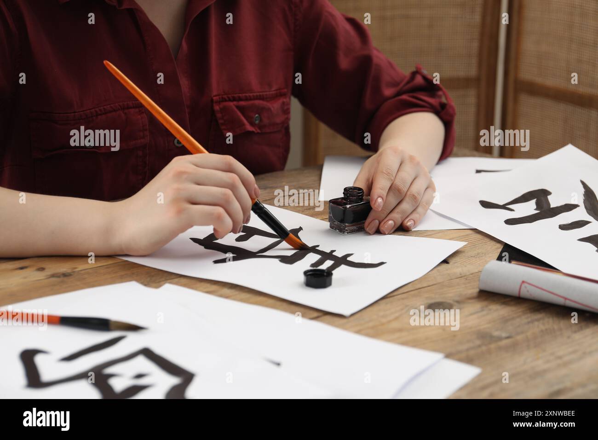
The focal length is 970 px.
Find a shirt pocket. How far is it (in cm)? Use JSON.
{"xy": [90, 151], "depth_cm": 96.8}
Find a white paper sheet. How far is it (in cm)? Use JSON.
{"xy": [289, 274], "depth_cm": 74.4}
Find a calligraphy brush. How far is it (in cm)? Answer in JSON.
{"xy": [199, 149], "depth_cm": 83.0}
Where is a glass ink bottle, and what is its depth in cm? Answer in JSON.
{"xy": [349, 211], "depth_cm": 83.7}
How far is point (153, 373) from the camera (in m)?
0.615
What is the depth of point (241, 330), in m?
0.656
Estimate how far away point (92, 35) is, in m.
0.939
